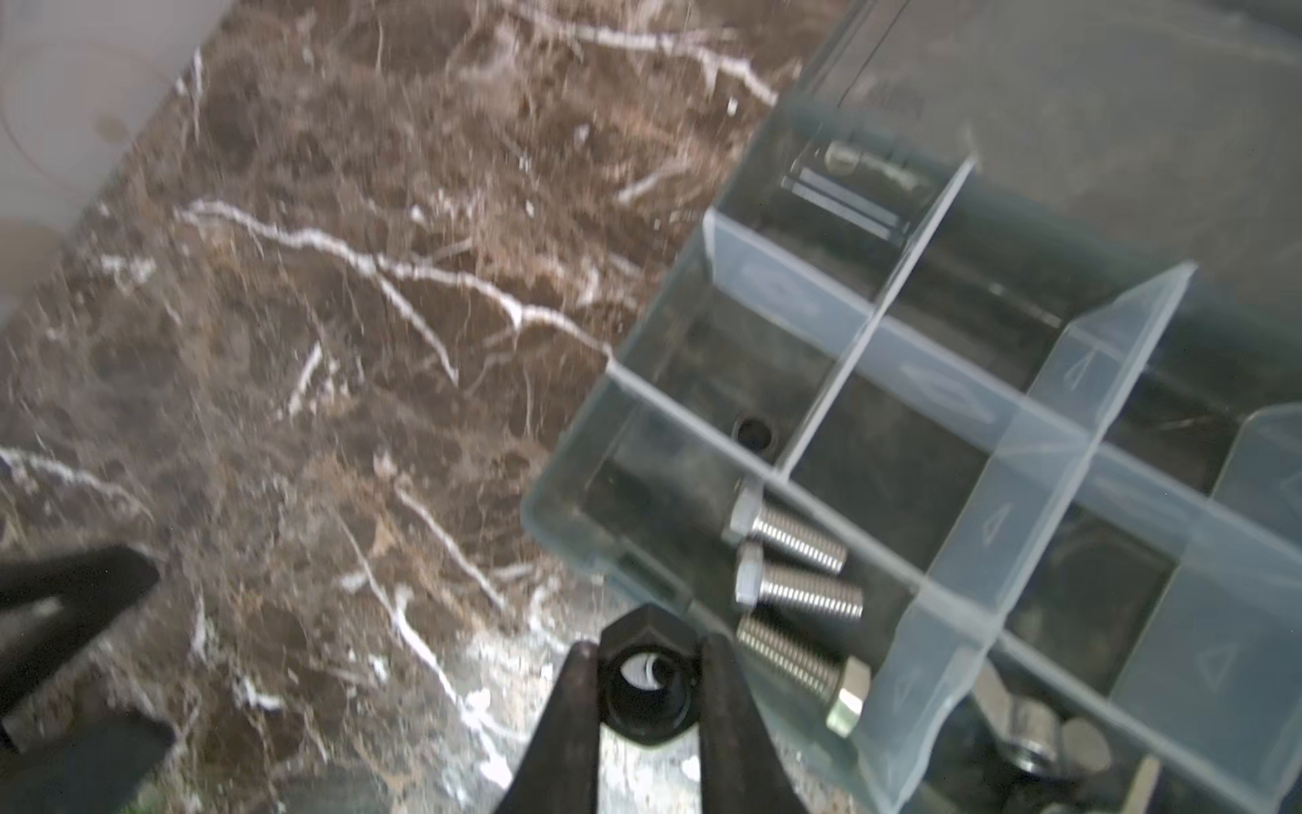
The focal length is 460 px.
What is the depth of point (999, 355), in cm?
20.1
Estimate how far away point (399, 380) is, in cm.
24.9
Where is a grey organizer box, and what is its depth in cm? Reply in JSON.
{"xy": [824, 320], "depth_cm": 18.4}
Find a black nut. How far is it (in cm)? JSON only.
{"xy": [648, 646], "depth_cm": 8.8}
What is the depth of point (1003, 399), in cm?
15.0
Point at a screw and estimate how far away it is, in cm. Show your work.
Location: (757, 521)
Endpoints: (733, 509), (847, 549)
Size in pixels = √((847 - 733)² + (549 - 509)²) = 121 px
Actual size ≈ 4.9 cm
Distance from the camera = focal length × actual size / size in pixels = 460 × 4.9 / 121 = 18.6 cm
